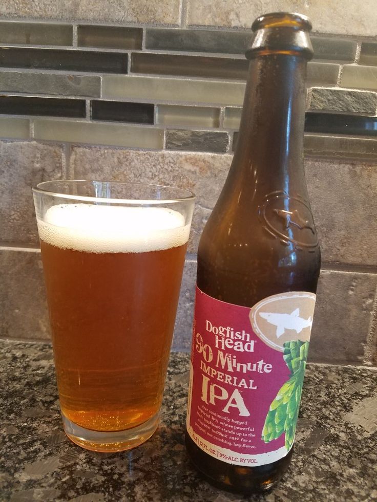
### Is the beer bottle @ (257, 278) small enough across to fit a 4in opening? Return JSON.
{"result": true}

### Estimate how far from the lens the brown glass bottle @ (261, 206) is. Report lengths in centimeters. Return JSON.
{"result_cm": 29.8}

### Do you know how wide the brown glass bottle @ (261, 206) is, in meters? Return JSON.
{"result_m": 0.049}

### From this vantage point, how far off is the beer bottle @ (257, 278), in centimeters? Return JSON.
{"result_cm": 28.9}

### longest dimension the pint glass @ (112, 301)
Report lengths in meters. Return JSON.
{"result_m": 0.134}

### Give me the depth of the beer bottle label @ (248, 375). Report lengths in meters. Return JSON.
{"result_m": 0.285}

